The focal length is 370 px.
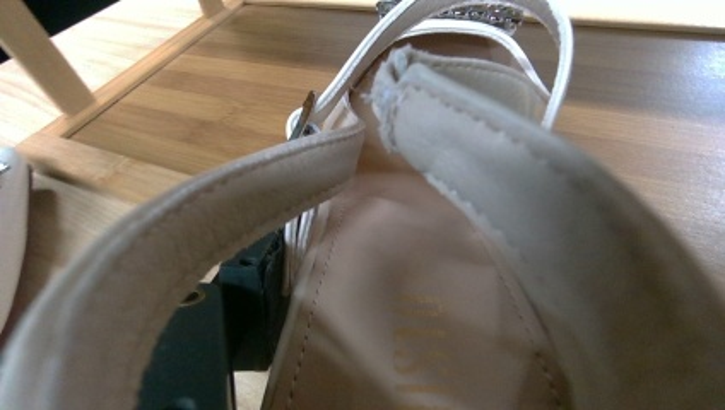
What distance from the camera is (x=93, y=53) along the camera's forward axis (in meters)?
0.308

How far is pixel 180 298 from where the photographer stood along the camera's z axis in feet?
0.202

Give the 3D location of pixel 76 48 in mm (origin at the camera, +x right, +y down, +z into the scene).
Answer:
(-246, -134, 317)

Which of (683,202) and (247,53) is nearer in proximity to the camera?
(683,202)

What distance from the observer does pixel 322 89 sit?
222 millimetres

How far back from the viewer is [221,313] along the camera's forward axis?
0.206 feet

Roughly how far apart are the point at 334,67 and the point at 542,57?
12.7cm

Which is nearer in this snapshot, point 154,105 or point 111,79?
point 154,105

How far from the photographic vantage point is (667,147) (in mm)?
162

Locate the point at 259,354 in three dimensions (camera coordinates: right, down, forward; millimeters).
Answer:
(-20, 29, 72)

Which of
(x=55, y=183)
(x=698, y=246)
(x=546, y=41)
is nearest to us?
(x=698, y=246)

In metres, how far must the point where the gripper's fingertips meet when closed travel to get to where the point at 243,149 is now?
0.113

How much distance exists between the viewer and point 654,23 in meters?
0.220

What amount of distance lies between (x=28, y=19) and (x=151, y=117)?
2.83 inches

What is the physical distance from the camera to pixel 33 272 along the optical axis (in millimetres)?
164

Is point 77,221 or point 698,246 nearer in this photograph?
point 698,246

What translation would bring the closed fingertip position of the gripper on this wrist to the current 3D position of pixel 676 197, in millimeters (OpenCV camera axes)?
(115, -9, 32)

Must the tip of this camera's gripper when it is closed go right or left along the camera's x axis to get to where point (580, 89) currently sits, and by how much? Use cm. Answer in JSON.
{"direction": "right", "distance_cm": 10.6}

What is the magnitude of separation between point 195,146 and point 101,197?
0.176 feet

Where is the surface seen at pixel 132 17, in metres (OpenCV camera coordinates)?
(-0.216, -0.176, 0.348)

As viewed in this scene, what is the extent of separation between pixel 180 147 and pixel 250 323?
6.29 inches

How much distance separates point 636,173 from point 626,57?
9.3 centimetres

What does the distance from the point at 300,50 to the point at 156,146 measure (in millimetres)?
115

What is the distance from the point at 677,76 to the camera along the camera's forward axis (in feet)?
0.628

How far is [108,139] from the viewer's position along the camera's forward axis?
21.4 cm

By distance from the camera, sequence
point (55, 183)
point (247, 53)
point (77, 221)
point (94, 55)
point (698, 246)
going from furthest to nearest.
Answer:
1. point (94, 55)
2. point (247, 53)
3. point (55, 183)
4. point (77, 221)
5. point (698, 246)

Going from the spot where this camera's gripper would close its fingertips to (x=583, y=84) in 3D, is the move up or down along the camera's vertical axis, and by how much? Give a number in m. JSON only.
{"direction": "up", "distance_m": 0.070}
